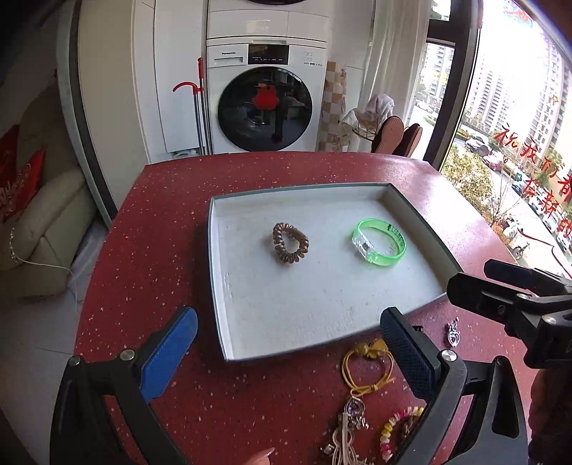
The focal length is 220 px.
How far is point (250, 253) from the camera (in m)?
0.259
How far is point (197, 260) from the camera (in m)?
0.251
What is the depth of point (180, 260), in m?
0.249
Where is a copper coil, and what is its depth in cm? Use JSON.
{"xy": [285, 255], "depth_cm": 25.0}
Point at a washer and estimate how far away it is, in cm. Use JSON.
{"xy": [265, 84], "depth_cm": 87.3}
